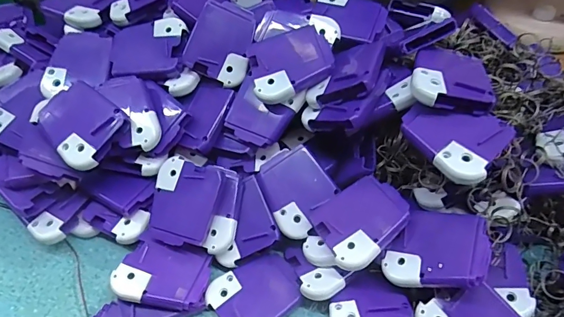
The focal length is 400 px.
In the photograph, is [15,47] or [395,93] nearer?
[395,93]

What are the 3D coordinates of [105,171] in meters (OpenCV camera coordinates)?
(-0.139, 0.011, 0.319)

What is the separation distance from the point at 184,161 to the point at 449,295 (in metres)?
0.206

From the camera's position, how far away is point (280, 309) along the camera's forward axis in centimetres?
28.3

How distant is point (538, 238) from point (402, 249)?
0.363 feet

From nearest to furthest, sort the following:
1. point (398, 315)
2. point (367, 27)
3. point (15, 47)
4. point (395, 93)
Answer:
point (398, 315)
point (395, 93)
point (367, 27)
point (15, 47)

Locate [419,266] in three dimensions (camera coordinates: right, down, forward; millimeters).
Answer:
(88, 69, 258)

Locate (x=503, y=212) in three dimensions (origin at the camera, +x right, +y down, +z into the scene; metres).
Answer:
(0.150, 0.037, 0.275)

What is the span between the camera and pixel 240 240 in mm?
304

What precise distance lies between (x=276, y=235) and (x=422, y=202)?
11.1cm

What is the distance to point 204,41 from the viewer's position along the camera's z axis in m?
0.324

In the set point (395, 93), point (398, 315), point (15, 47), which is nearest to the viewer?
point (398, 315)

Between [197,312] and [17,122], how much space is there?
0.652 ft

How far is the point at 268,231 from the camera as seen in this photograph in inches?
11.84

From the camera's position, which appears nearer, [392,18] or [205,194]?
[205,194]

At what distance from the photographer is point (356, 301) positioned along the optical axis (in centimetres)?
27.4

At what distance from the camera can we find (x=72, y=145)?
28.6 centimetres

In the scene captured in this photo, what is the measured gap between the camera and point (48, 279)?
0.308 metres

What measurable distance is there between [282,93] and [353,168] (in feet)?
0.255

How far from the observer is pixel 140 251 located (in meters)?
0.296

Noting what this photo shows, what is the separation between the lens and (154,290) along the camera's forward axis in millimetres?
279

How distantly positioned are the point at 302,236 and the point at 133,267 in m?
0.122

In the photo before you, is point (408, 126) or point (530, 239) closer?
point (408, 126)
